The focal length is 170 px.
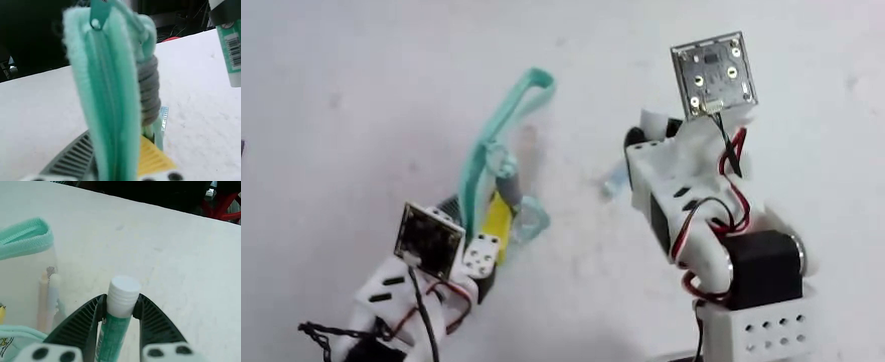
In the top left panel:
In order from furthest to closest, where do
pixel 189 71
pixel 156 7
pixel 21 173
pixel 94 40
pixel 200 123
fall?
pixel 156 7 > pixel 189 71 > pixel 200 123 > pixel 21 173 > pixel 94 40

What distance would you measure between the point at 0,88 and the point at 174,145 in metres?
0.43

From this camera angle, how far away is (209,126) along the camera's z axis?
313mm

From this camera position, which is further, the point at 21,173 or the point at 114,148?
the point at 21,173

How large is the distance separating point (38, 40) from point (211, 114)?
0.59m

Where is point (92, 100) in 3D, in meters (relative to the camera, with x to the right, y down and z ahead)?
(-0.020, 0.007, 0.120)

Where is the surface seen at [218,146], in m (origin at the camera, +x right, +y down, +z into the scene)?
(0.161, 0.092, 0.281)

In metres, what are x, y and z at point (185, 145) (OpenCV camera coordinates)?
(0.109, 0.092, 0.285)

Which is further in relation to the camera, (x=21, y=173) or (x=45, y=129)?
(x=45, y=129)

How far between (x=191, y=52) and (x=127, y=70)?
0.49m

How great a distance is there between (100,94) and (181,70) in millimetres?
393

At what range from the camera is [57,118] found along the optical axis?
346 mm

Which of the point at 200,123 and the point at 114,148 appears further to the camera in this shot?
the point at 200,123

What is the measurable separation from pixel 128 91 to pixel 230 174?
0.753 feet

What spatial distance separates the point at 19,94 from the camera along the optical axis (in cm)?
41.1

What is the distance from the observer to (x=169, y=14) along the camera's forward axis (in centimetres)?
227.8

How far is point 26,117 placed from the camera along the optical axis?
0.35 meters

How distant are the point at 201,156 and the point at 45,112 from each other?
1.003ft

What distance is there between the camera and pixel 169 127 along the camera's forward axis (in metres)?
0.32

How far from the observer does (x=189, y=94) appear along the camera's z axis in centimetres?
38.6

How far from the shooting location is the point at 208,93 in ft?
1.27

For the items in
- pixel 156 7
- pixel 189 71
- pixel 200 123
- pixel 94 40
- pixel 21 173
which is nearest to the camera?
pixel 94 40

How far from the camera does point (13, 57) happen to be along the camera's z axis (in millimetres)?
669
